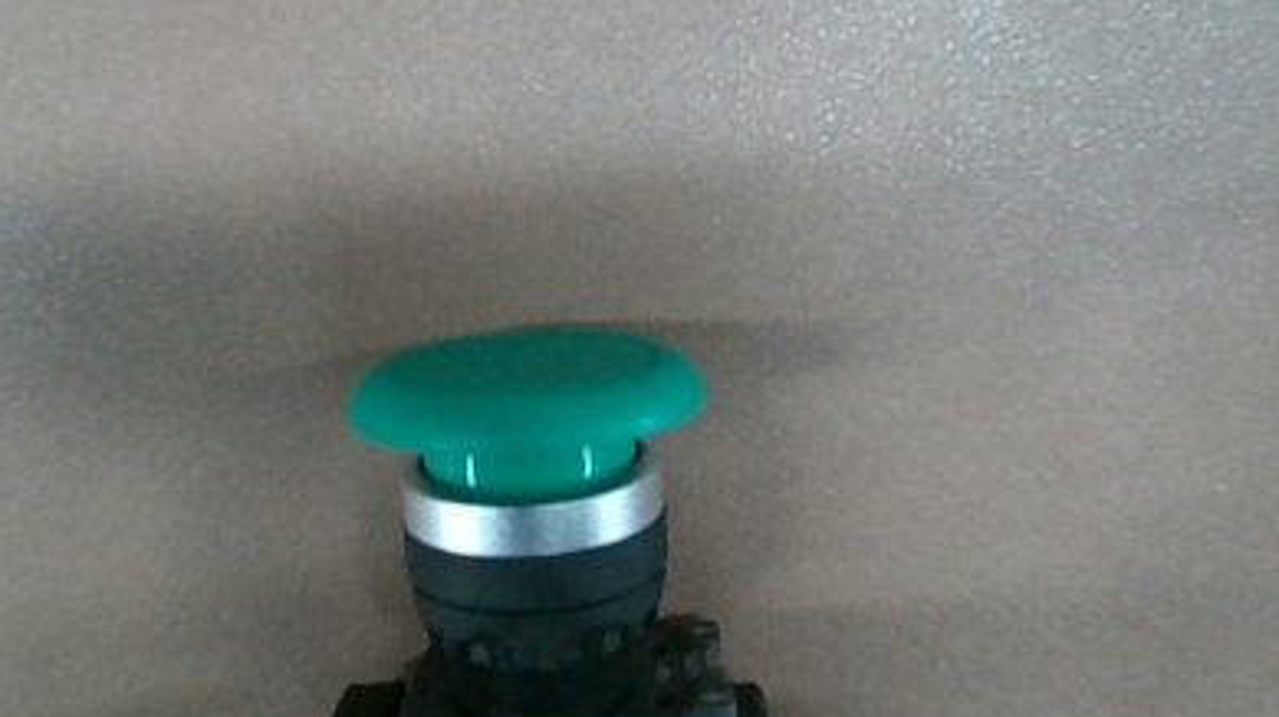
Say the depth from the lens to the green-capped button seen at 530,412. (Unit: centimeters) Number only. 12.8
